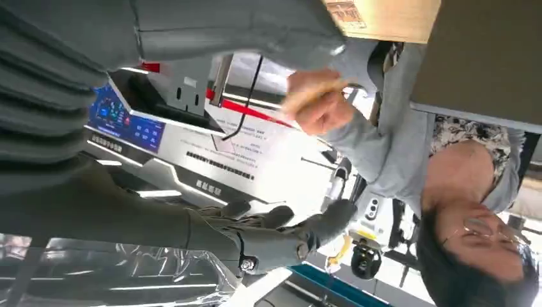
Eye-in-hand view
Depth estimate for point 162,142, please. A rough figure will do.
6.5 metres.
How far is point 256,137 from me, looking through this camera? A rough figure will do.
5.7 metres.
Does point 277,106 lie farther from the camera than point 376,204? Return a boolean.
True
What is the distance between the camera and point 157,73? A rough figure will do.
1.1 metres.
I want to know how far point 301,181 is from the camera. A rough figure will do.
6.3 metres.
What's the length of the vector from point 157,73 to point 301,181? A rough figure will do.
5.3 metres.
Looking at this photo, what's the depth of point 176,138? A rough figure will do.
6.4 metres.
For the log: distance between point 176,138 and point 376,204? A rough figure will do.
5.5 metres.
